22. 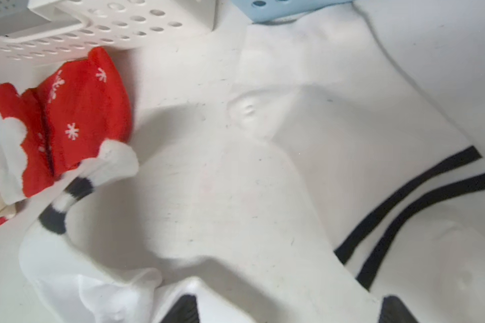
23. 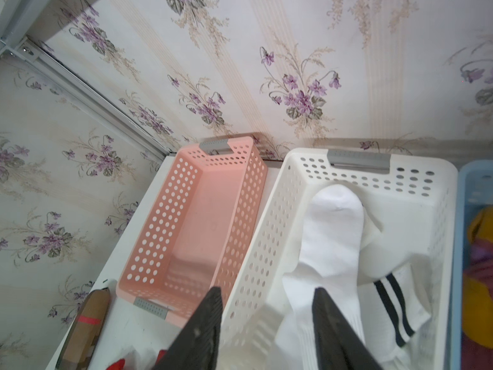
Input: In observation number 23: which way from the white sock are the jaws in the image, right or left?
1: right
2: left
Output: 2
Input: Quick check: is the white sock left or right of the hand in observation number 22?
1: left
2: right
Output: 2
